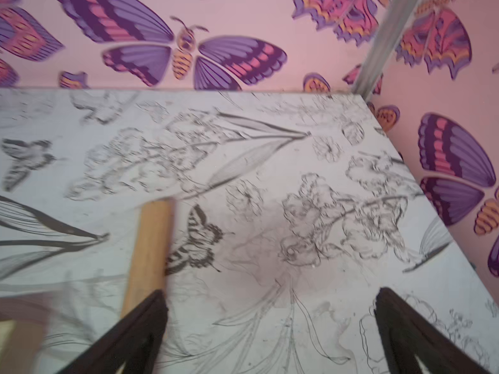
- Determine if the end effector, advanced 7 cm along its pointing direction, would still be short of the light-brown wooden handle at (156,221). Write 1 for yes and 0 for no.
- 1
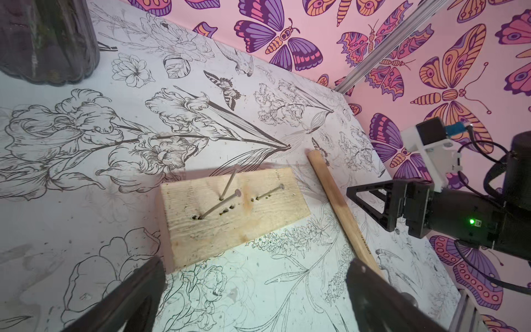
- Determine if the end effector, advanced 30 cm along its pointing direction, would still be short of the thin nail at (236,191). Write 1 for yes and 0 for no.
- 0
